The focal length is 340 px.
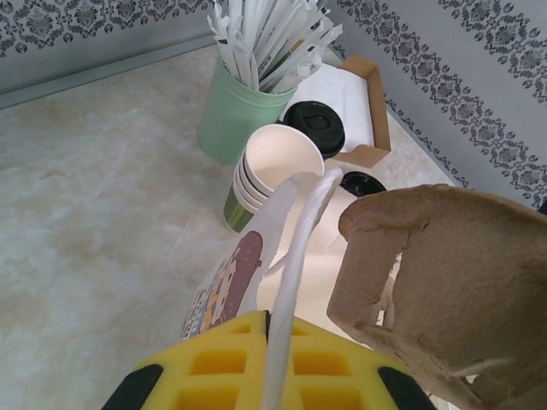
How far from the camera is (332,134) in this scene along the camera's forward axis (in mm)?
443

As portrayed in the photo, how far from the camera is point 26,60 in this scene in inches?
17.61

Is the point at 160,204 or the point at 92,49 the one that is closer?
the point at 160,204

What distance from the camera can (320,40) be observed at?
1.245ft

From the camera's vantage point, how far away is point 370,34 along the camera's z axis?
0.735 m

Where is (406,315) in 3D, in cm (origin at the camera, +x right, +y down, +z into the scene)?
(4.4, 3.4, 10.6)

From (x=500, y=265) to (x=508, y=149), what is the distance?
707 mm

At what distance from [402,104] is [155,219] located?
1.999 feet

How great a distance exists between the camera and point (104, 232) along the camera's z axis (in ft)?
1.346

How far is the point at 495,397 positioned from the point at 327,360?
0.062 meters

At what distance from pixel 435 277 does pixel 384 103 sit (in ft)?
1.898

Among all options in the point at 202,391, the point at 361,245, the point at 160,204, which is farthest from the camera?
the point at 160,204

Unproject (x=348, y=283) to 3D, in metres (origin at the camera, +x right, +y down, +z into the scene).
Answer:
(0.030, 0.029, 0.127)

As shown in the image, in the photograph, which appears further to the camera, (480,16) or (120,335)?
(480,16)

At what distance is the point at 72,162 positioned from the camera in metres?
0.433

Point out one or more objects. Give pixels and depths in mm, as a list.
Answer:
- black lid (314, 129): 436 mm

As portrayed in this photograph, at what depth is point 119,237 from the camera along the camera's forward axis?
0.413 meters

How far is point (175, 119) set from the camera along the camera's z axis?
1.691 ft
